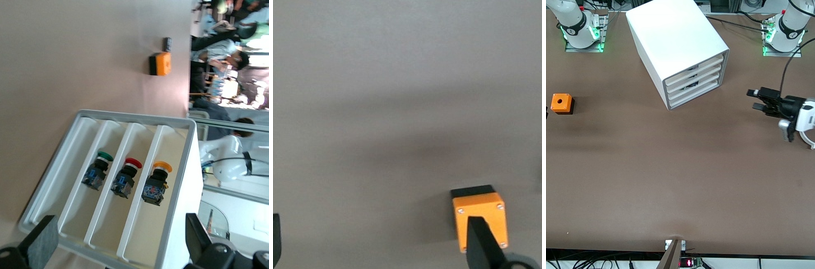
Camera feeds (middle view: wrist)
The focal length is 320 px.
- What's the distance from the claw tips to the cube seen at column 478, row 204?
1. 236 mm
2. 352 mm
- 2.
